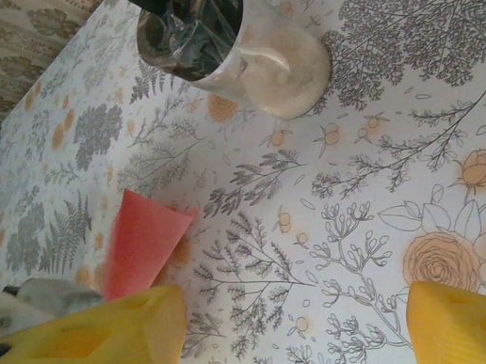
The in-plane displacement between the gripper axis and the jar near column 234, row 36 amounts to 30 millimeters to the left and 50 millimeters up.
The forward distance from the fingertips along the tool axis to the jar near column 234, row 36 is 129 millimeters.
